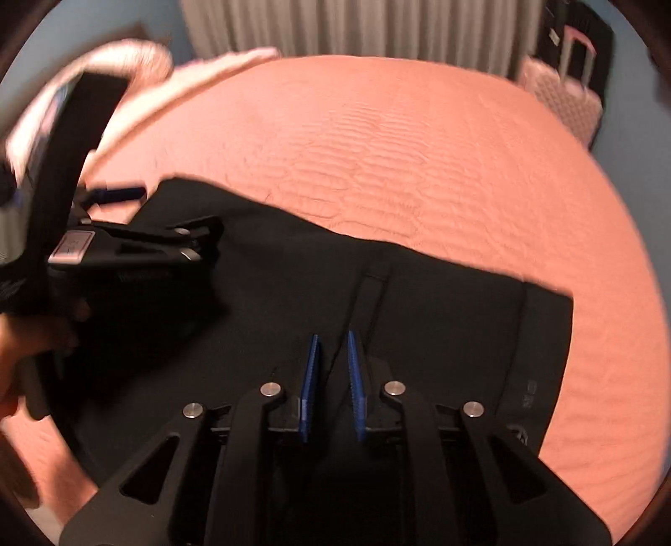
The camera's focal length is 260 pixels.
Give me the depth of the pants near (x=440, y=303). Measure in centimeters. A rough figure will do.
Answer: 15 cm
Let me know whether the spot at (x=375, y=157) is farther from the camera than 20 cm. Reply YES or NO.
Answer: YES
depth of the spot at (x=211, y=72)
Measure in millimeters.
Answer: 602 mm
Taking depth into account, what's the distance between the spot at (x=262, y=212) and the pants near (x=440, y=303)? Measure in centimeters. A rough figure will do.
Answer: 15 cm
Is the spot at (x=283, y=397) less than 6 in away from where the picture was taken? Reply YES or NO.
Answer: YES
